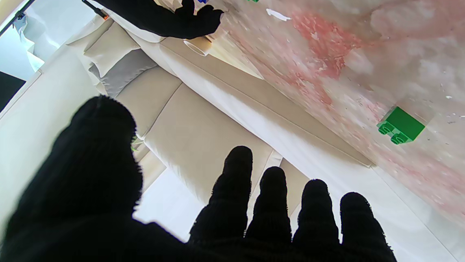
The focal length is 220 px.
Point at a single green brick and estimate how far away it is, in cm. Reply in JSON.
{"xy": [401, 125], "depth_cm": 21.9}
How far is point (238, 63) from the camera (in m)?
0.642
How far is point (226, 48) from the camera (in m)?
0.618
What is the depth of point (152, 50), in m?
0.757
